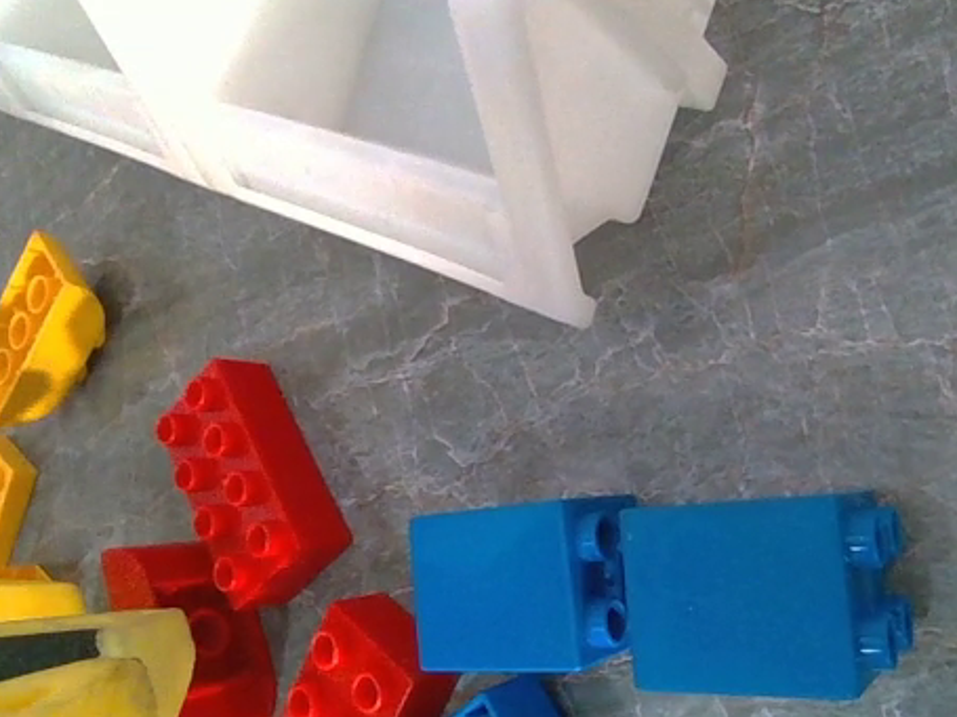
A gripper closing on the red lego at (270, 522) needs an opening of about 33 mm.
distance from the yellow block at (45, 329) to the red lego at (270, 522) is roughly 124 mm
The overall length of the red lego at (270, 522) works out to 66 mm.
